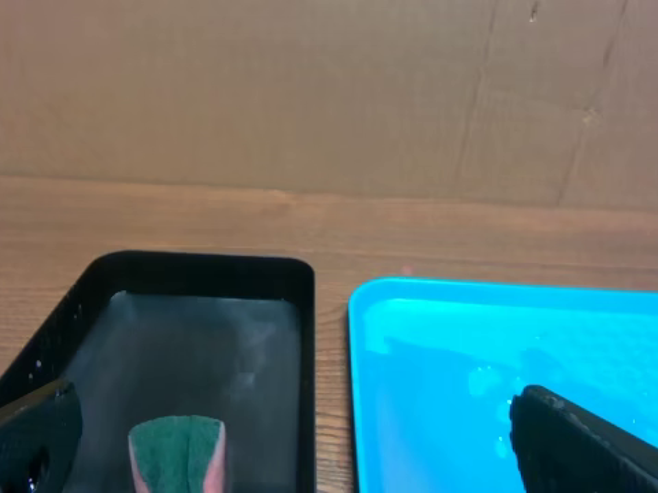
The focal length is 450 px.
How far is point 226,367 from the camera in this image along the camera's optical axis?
321 mm

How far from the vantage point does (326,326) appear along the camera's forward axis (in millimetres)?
375

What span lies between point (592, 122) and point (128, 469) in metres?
0.628

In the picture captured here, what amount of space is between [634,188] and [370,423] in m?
0.545

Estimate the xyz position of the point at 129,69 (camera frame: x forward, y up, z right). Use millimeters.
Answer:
(549, 226, -254)

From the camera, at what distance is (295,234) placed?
51.2 centimetres

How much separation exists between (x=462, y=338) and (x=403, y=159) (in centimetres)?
30.3

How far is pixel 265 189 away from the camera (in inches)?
24.38

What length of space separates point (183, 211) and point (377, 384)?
1.117 feet

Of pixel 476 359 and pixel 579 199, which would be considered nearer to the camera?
pixel 476 359

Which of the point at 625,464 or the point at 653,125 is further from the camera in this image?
the point at 653,125

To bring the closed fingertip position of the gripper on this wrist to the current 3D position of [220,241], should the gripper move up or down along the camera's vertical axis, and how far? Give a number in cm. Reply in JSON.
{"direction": "up", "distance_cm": 3.9}

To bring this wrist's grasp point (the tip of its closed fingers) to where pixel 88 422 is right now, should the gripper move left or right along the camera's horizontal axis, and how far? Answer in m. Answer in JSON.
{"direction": "left", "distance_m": 0.145}

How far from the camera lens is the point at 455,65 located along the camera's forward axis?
0.550m

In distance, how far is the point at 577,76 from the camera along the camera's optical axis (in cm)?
55.6

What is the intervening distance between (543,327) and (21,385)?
1.295ft

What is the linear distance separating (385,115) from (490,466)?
42.9 centimetres

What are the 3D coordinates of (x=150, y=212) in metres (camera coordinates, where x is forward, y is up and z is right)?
(0.537, 0.041, -0.222)

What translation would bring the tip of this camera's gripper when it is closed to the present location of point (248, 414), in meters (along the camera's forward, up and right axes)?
(0.193, -0.076, -0.045)

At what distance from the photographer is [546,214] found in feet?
1.988

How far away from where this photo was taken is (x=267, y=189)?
620 mm

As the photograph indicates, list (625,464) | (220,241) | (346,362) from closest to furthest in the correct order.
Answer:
(625,464) < (346,362) < (220,241)

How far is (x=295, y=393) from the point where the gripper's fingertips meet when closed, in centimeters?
22.3

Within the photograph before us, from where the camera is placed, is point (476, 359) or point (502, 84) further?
point (502, 84)

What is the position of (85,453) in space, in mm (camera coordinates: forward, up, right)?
(252, -123, -144)

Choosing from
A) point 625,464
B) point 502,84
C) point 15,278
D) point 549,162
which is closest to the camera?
point 625,464

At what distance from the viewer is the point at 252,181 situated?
2.038 ft
